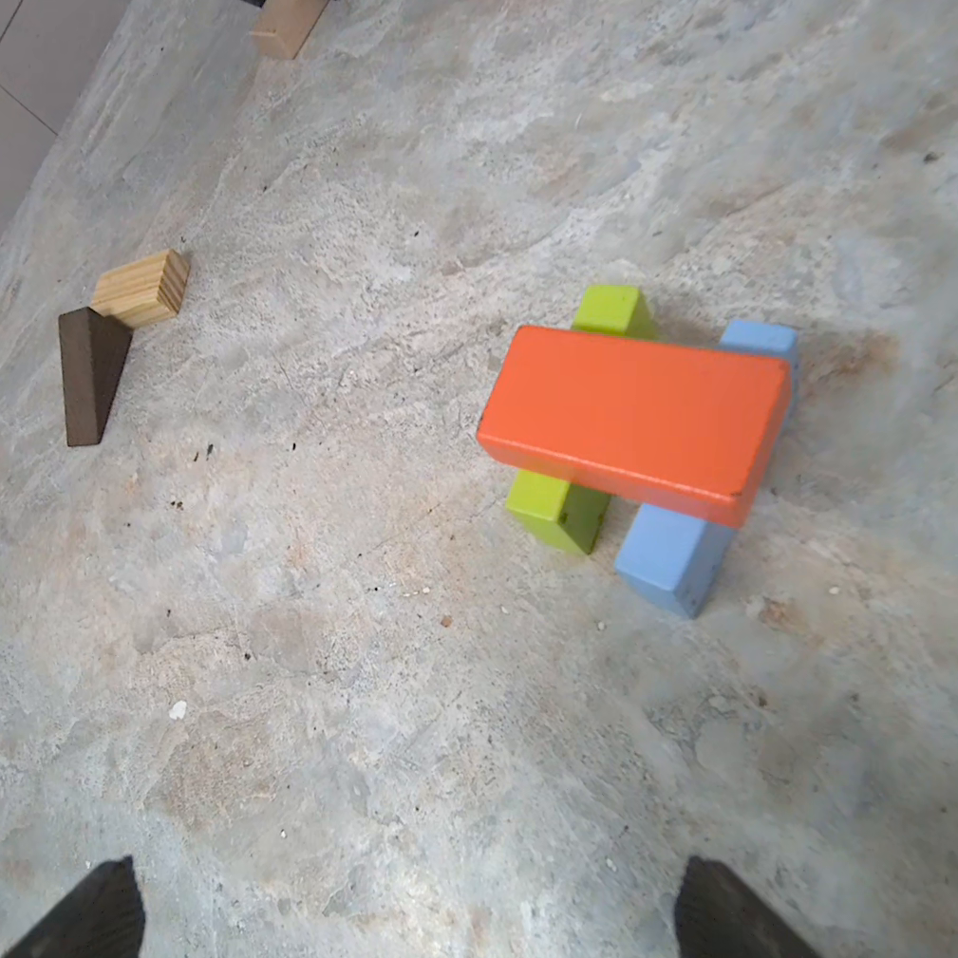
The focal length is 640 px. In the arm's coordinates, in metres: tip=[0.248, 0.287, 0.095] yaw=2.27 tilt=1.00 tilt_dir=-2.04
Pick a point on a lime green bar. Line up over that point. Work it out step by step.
Lime green bar: pixel (612, 309)
Spot straight below the gripper: (570, 873)
Error right in the image: about 0.036 m
Error up in the image: about 0.121 m
Image right, in the arm's axes = (cos(yaw), sin(yaw)) = (cos(2.27), sin(2.27)) = (-0.644, 0.765)
Image up, in the arm's axes = (-sin(yaw), cos(yaw)) = (-0.765, -0.644)
Move = error right * image right + error up * image up = 0.036 * (-0.644, 0.765) + 0.121 * (-0.765, -0.644) = (-0.116, -0.050) m
Target = tip + move = (0.248, 0.287) + (-0.116, -0.050) = (0.132, 0.237) m
Length of the move = sqrt((-0.116)^2 + (-0.050)^2) = 0.126 m
Lined up to begin with (within 0.02 m)? 0.126 >= 0.02, so no
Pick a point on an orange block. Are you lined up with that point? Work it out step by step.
Orange block: pixel (644, 421)
Spot straight below the gripper: (570, 873)
Error right in the image: about 0.042 m
Error up in the image: about 0.081 m
Image right, in the arm's axes = (cos(yaw), sin(yaw)) = (cos(2.27), sin(2.27)) = (-0.644, 0.765)
Image up, in the arm's axes = (-sin(yaw), cos(yaw)) = (-0.765, -0.644)
Move = error right * image right + error up * image up = 0.042 * (-0.644, 0.765) + 0.081 * (-0.765, -0.644) = (-0.089, -0.020) m
Target = tip + move = (0.248, 0.287) + (-0.089, -0.020) = (0.159, 0.267) m
Length of the move = sqrt((-0.089)^2 + (-0.020)^2) = 0.091 m
Lined up (within 0.02 m)? 0.091 >= 0.02, so no
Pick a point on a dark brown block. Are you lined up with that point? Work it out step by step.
Dark brown block: pixel (93, 341)
Spot straight below the gripper: (570, 873)
Error right in the image: about -0.212 m
Error up in the image: about 0.225 m
Image right, in the arm's axes = (cos(yaw), sin(yaw)) = (cos(2.27), sin(2.27)) = (-0.644, 0.765)
Image up, in the arm's axes = (-sin(yaw), cos(yaw)) = (-0.765, -0.644)
Move = error right * image right + error up * image up = -0.212 * (-0.644, 0.765) + 0.225 * (-0.765, -0.644) = (-0.036, -0.307) m
Target = tip + move = (0.248, 0.287) + (-0.036, -0.307) = (0.212, -0.020) m
Length of the move = sqrt((-0.036)^2 + (-0.307)^2) = 0.309 m
Lined up (within 0.02 m)? 0.309 >= 0.02, so no
